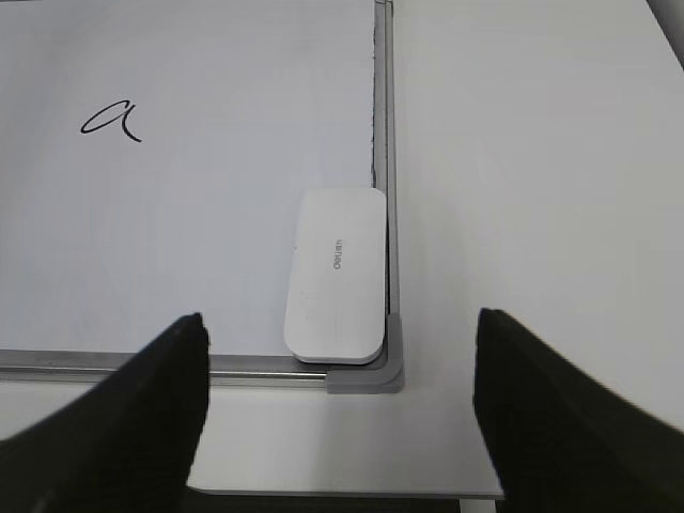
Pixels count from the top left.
Is the gripper lined up with the eraser at (337, 273) to within 4.1 cm? (yes/no)
Answer:
No
If the end effector travels 40 cm straight along where it's pointed, does it stop short of the eraser at (337, 273)? (yes/no)
Answer:
No
